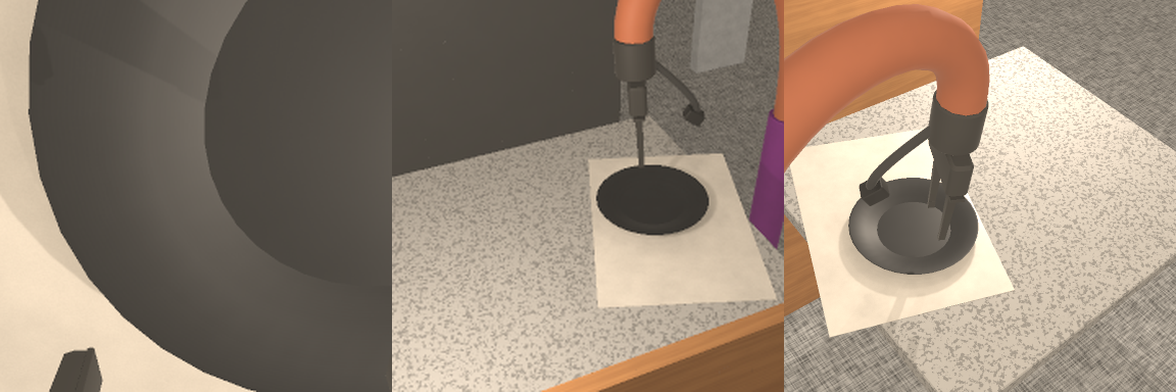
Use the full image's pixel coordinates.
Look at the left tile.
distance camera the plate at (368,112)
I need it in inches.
Approx. 6.5in.

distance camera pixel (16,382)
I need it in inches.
Approx. 9.2in.

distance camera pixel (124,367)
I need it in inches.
Approx. 9.0in.

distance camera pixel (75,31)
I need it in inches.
Approx. 5.6in.

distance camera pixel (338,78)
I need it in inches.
Approx. 6.3in.

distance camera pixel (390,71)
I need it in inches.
Approx. 6.2in.

